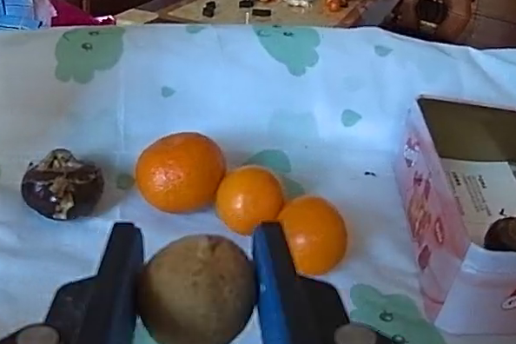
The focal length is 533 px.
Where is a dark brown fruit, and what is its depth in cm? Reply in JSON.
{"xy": [62, 184], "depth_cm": 25.8}
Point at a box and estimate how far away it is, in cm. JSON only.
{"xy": [498, 284], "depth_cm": 18.5}
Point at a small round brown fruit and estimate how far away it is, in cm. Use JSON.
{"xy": [196, 297], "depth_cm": 10.2}
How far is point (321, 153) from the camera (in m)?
0.33
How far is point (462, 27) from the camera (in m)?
3.01
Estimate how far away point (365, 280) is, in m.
0.23
